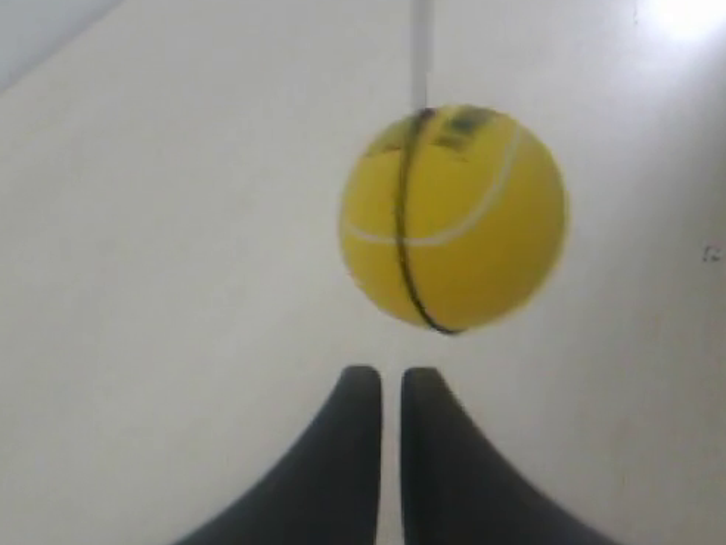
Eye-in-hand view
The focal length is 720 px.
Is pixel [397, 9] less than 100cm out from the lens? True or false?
True
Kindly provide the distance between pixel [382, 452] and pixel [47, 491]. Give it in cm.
Around 24.5cm.
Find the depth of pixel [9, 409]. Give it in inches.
It's 13.4in away.
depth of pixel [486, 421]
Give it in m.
0.310m or so.
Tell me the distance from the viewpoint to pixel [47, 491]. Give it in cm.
31.2cm or so.
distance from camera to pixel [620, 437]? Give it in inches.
It's roughly 11.7in from the lens.
